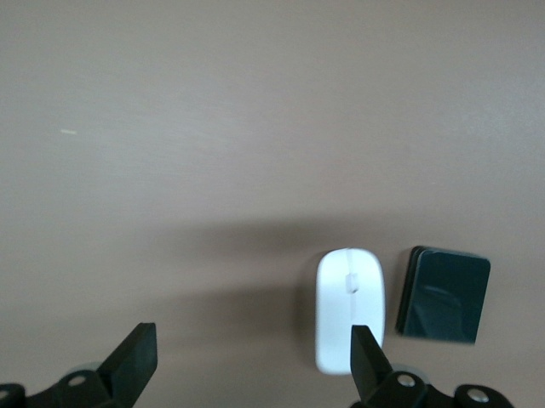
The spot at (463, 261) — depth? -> The z-distance from the camera to the spot at (463, 261) is 29.5 cm.
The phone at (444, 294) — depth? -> The z-distance from the camera to the phone at (444, 294) is 29.6 cm.
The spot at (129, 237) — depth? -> The z-distance from the camera to the spot at (129, 237) is 27.8 cm.
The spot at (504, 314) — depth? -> The z-distance from the camera to the spot at (504, 314) is 32.7 cm.
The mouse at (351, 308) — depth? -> The z-distance from the camera to the mouse at (351, 308) is 28.6 cm.
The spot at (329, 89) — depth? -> The z-distance from the camera to the spot at (329, 89) is 28.8 cm.
